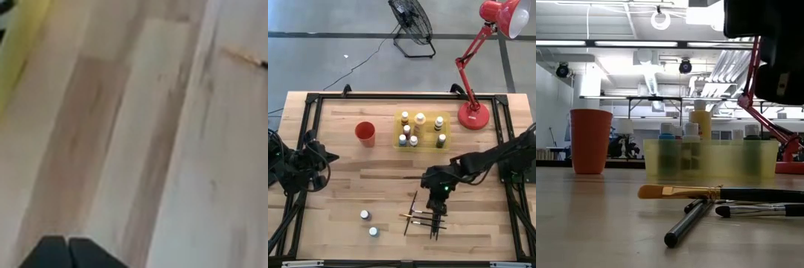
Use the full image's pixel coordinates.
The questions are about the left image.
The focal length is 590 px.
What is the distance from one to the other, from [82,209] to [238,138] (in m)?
0.121

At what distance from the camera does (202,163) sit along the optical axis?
42.5 centimetres

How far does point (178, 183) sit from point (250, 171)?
4.9cm

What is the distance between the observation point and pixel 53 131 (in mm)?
437

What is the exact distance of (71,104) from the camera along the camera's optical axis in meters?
0.450

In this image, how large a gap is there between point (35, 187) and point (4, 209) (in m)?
0.027

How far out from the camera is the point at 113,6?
0.502 m

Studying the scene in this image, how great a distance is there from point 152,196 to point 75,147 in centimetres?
6.7

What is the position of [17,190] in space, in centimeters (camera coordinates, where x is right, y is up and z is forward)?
(-8.3, -4.0, 41.1)

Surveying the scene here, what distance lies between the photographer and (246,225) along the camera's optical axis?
15.85 inches

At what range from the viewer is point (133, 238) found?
395 millimetres

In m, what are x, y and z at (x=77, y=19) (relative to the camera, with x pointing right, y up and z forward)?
(-0.049, 0.095, 0.494)

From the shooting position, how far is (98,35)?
48.5 centimetres

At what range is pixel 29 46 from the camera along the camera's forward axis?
467mm

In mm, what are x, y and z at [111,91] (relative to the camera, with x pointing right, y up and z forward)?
(-19, 32, 457)

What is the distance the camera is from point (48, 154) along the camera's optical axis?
427mm
